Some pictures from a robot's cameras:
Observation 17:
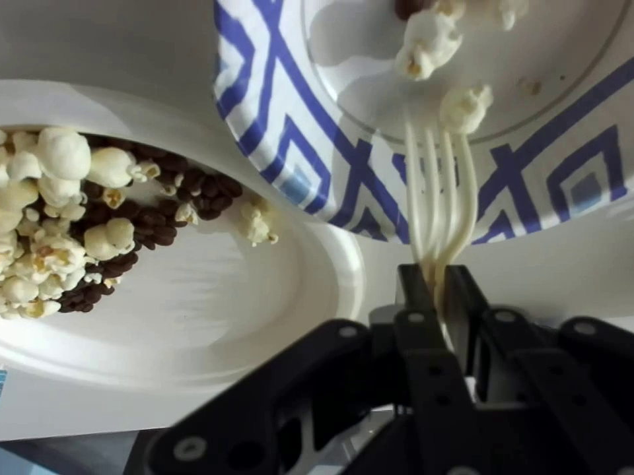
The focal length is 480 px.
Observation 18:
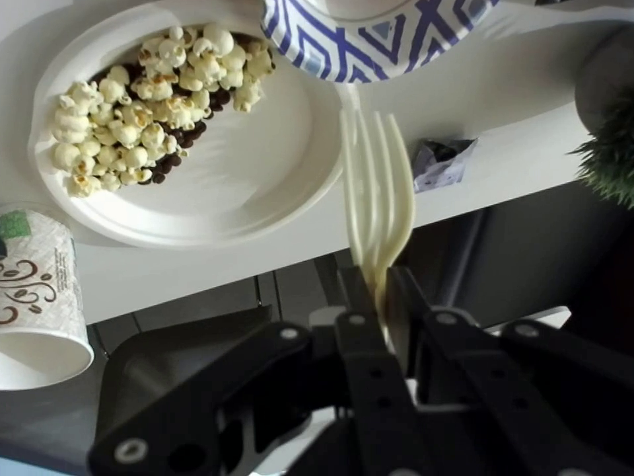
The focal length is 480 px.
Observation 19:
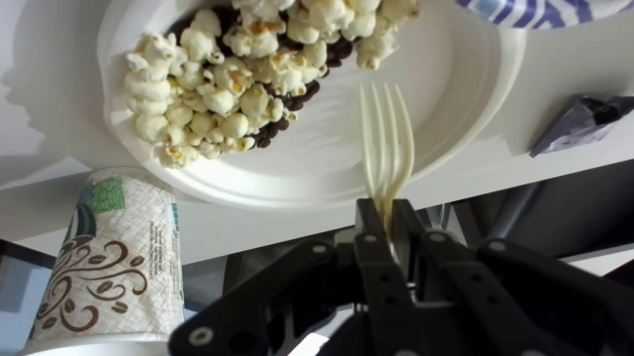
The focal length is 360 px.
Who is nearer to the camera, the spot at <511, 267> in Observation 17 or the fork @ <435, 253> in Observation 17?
The fork @ <435, 253> in Observation 17
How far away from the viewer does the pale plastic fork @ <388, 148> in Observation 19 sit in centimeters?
17.5 centimeters
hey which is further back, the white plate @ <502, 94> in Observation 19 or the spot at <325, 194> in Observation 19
The spot at <325, 194> in Observation 19
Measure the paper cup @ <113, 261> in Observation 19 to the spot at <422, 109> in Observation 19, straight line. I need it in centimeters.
20.9 centimeters
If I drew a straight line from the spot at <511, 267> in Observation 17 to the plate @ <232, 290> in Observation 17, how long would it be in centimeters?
14.8 centimeters
